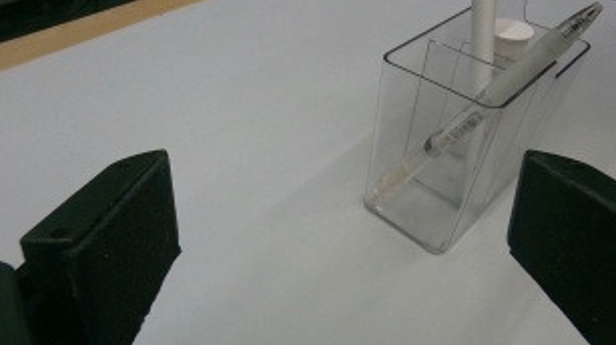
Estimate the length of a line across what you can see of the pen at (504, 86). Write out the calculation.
Physical size ≈ 14.0 cm
Opposite edges: (375, 200), (598, 4)
Apparent size = √((598 − 375)² + (200 − 4)²) = 297 px
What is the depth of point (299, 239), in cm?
25.6
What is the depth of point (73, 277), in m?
0.067
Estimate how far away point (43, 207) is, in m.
0.270
